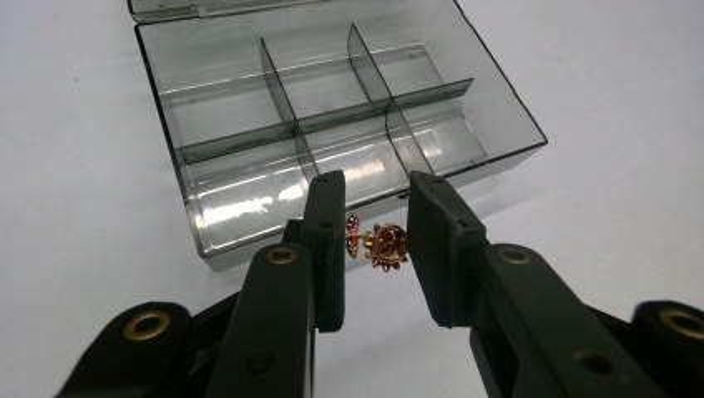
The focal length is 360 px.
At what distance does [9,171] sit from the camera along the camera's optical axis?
0.177 meters

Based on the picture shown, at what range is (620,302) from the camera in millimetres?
214

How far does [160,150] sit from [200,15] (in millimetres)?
73

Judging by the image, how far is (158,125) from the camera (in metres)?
0.201

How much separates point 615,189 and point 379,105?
176 millimetres

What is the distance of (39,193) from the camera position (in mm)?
176

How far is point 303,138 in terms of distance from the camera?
188 mm

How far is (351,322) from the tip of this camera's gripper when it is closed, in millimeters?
92

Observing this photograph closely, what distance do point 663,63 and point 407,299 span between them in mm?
325

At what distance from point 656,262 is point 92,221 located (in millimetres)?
330

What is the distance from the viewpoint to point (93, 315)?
0.161m

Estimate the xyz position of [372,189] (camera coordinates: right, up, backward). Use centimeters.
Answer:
(1.2, 0.6, -21.0)

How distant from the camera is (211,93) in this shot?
21.4 cm

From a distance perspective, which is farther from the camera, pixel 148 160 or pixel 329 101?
pixel 329 101

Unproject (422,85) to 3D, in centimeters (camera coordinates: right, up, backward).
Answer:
(4.8, 7.8, -24.5)

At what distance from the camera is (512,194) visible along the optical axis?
0.228 meters

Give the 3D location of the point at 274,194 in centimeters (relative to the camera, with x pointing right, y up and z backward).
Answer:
(-4.2, 0.2, -19.7)

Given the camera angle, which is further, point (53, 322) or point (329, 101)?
point (329, 101)

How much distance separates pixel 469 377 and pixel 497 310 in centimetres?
13.8

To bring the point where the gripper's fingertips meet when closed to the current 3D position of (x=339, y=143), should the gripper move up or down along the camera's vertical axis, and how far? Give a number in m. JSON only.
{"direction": "up", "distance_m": 0.035}

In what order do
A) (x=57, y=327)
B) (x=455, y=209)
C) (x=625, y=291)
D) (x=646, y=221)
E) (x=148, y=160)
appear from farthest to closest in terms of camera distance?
(x=646, y=221) > (x=625, y=291) > (x=148, y=160) > (x=57, y=327) > (x=455, y=209)

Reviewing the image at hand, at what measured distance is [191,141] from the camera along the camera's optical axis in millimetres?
200

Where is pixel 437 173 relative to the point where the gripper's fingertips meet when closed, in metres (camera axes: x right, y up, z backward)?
(0.043, 0.018, -0.111)

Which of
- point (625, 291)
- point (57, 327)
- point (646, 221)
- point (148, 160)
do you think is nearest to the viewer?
point (57, 327)

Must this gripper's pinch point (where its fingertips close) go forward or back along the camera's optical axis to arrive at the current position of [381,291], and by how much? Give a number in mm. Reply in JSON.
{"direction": "forward", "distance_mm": 78}

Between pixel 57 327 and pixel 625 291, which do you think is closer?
pixel 57 327

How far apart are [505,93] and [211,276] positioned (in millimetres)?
187
